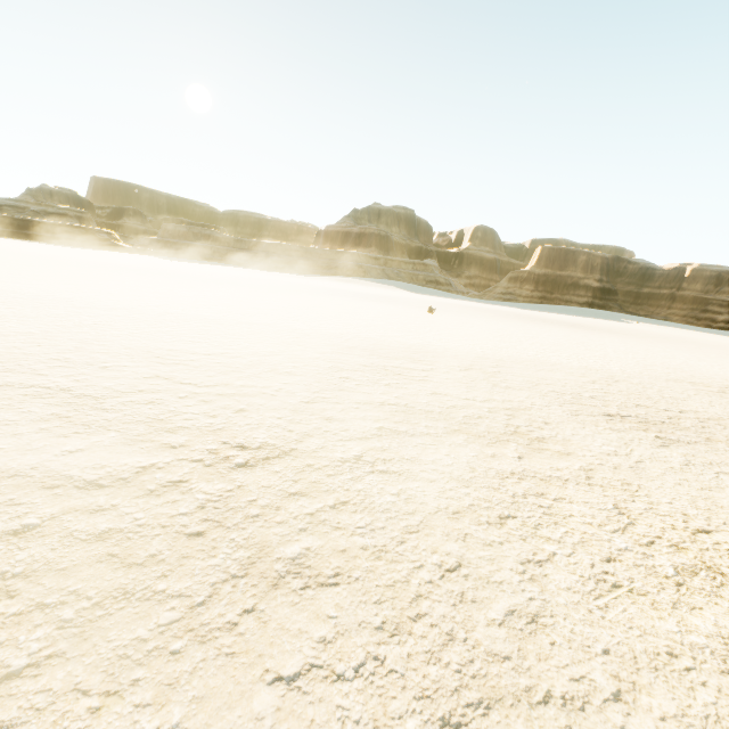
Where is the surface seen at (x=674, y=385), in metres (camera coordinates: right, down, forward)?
(7.26, 0.49, 8.53)

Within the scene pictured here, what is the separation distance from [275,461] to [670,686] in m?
2.45

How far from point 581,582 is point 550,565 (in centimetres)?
16

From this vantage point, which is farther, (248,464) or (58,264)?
(58,264)

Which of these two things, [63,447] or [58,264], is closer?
[63,447]

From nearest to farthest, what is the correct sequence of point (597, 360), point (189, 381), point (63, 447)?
1. point (63, 447)
2. point (189, 381)
3. point (597, 360)

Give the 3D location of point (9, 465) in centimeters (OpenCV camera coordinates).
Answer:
(-232, 66, 238)

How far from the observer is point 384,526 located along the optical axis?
2266 millimetres

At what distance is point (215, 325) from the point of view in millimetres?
8508

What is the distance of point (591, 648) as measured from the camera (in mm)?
1634

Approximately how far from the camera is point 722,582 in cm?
217

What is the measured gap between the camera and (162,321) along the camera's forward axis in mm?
8055

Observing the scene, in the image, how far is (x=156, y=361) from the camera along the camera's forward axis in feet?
16.6

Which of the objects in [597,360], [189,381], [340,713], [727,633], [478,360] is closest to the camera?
[340,713]

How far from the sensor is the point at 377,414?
418cm

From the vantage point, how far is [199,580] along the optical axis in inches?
67.7

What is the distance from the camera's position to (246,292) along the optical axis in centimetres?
1975

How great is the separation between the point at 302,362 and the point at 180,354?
1.85m

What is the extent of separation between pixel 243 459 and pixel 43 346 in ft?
14.0

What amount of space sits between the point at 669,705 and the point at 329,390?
12.8 feet

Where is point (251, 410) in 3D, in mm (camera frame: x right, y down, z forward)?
(-1181, 481, 3797)

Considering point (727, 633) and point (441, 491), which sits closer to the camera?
point (727, 633)

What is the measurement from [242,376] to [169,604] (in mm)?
3531
